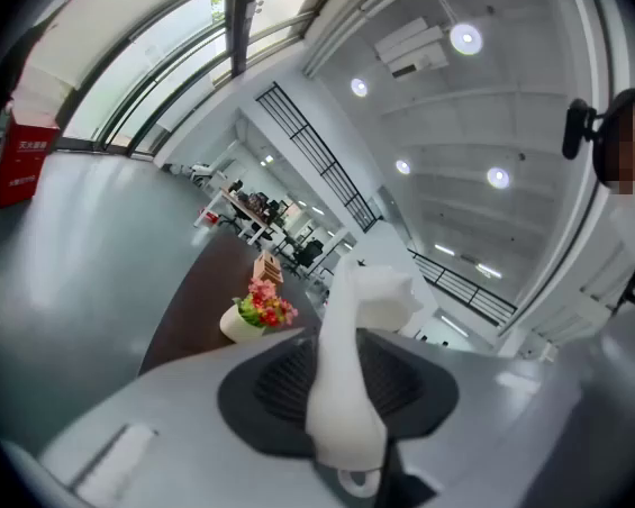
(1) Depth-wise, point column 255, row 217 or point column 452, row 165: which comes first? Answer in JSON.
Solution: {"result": "point column 255, row 217"}
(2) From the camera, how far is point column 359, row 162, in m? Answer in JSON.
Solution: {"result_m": 5.70}
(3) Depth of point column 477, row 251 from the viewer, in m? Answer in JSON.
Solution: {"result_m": 5.75}
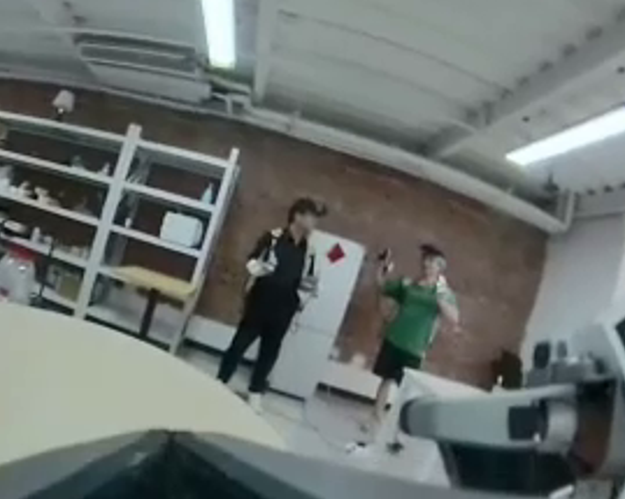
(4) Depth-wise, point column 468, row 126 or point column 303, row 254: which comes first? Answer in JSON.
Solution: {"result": "point column 303, row 254"}
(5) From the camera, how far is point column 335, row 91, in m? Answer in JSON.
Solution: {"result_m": 3.26}
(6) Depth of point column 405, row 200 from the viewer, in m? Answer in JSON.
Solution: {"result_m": 3.96}
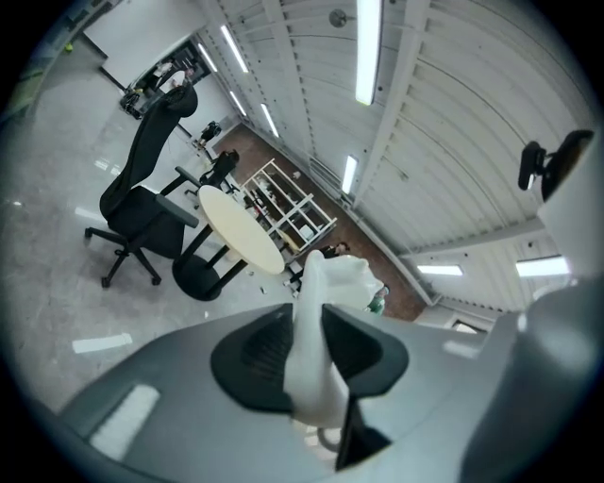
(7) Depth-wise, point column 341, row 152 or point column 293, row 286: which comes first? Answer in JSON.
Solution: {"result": "point column 341, row 152"}
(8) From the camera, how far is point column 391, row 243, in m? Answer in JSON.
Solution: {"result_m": 3.79}
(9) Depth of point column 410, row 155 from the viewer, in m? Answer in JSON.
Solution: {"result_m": 1.48}
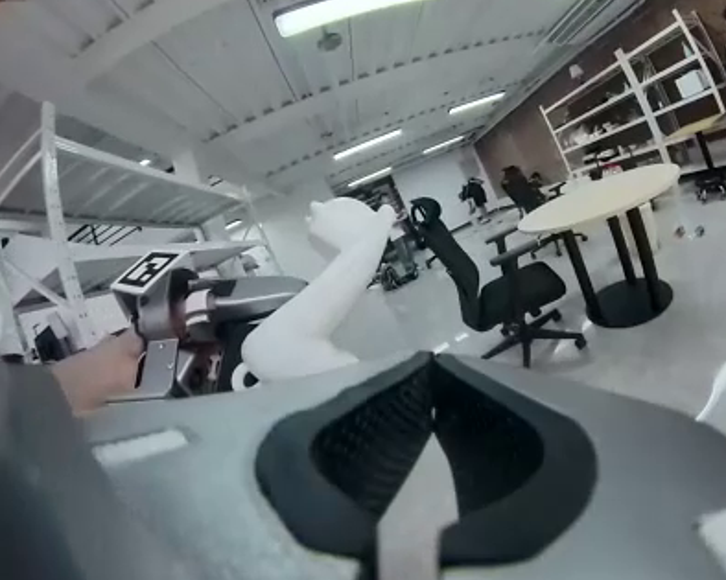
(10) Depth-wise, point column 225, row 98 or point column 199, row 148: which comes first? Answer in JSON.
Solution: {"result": "point column 225, row 98"}
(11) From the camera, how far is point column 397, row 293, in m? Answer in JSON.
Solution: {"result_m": 4.67}
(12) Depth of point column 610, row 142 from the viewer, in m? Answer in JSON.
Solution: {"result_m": 2.79}
